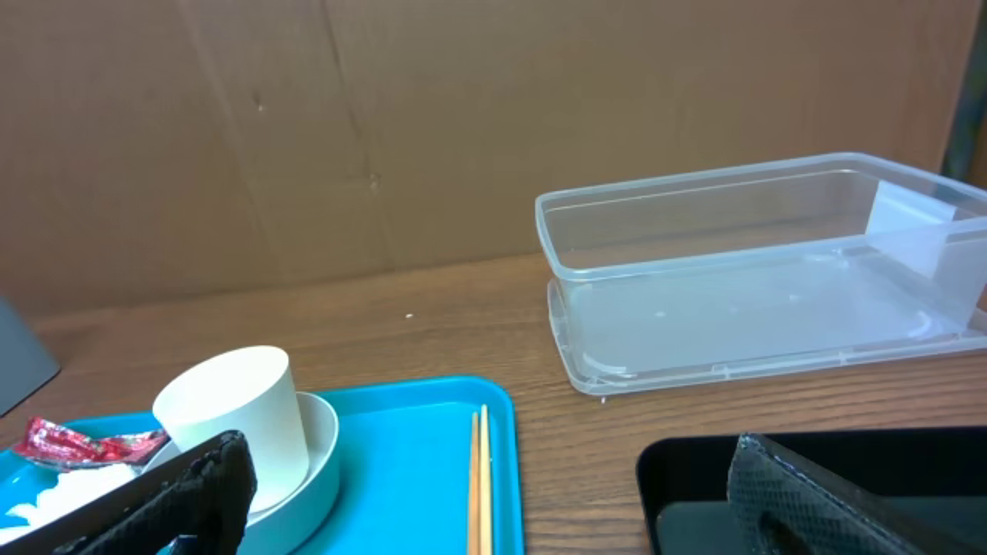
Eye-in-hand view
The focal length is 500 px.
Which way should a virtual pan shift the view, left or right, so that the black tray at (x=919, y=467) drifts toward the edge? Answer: left
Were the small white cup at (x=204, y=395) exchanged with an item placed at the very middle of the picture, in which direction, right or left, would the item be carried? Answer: left
